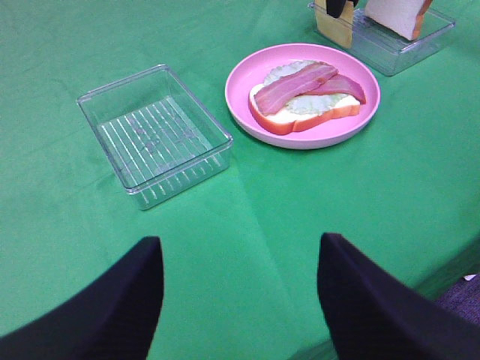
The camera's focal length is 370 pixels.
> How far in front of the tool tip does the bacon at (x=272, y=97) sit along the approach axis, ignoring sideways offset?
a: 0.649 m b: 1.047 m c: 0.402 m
c
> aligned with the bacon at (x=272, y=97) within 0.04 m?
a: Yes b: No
b
